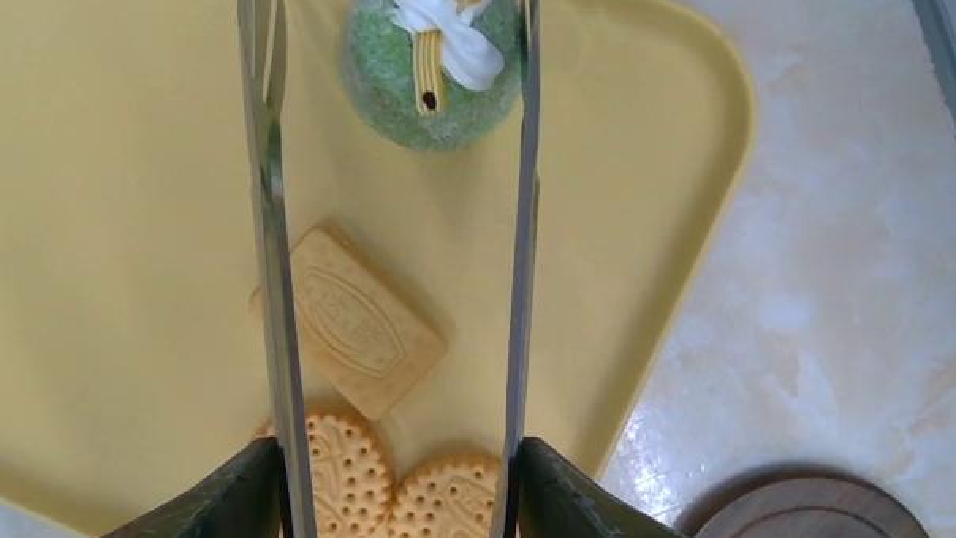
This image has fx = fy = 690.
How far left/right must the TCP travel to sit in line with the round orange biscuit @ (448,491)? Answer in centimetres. 1.4 centimetres to the right
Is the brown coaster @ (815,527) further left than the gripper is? no
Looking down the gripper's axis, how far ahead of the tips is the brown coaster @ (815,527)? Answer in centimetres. roughly 1.8 centimetres
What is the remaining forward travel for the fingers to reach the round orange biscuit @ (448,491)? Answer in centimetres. roughly 2.6 centimetres
